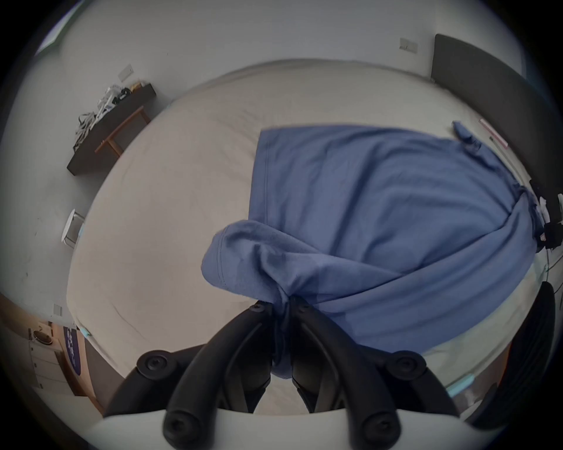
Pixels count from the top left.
What is the distance between the spot at pixel (322,318) and the spot at pixel (302,267), measured point to point?
a: 2.0 in
b: 3.2 in
a: 2.0 in
Compute the depth of the spot at pixel (202,243) in camera coordinates.
a: 23.1 in
b: 7.0 in
c: 12.8 in
d: 41.9 in
b: 7.0 in
Find out if the spot at pixel (181,279) is farther than 3.2 in from the camera
a: No
b: Yes
b: Yes
